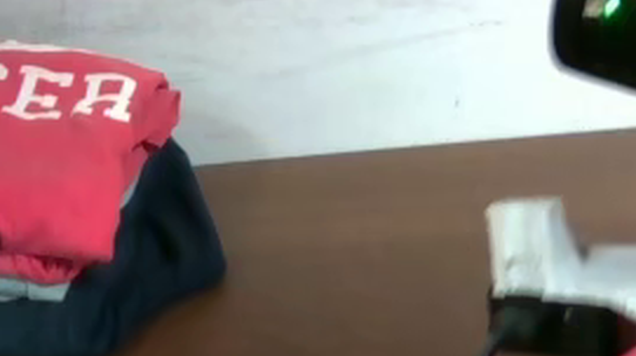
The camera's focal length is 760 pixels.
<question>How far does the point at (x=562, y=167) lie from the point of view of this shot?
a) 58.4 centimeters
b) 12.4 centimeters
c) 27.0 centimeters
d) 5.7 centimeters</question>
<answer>a</answer>
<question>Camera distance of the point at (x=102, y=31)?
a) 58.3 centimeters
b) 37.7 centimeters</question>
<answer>a</answer>
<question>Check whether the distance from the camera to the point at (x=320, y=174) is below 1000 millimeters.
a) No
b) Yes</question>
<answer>b</answer>
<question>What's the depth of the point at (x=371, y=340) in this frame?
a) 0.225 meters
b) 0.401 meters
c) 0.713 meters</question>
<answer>b</answer>
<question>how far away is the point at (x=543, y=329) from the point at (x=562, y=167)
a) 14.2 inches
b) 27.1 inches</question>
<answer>a</answer>
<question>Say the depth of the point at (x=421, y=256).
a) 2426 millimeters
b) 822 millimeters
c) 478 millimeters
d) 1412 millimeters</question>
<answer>c</answer>
